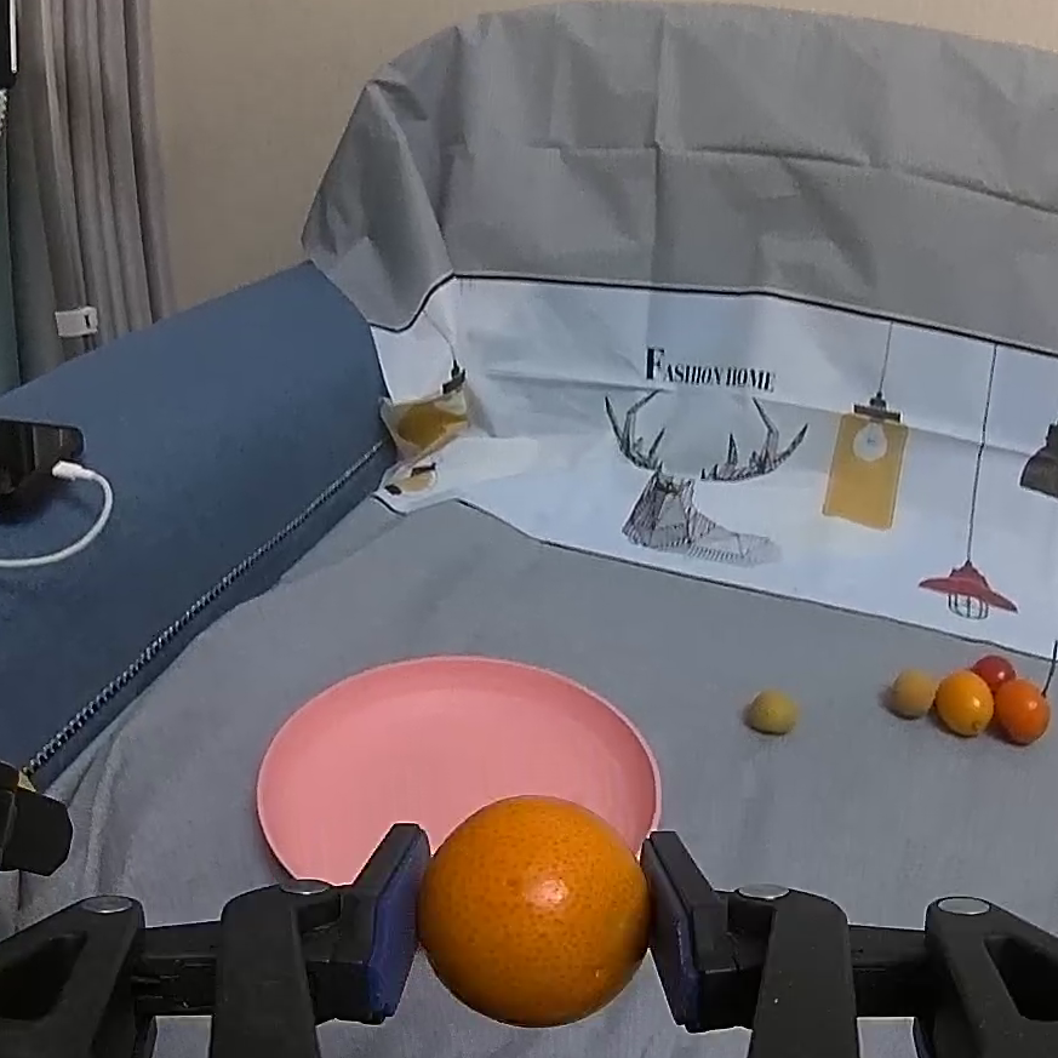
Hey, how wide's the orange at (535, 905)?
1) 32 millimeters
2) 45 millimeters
1

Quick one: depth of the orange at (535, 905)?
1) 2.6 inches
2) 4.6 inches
2

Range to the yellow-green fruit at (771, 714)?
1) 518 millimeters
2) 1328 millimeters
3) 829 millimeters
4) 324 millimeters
1

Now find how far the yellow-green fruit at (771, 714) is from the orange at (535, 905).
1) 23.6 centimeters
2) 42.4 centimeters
2

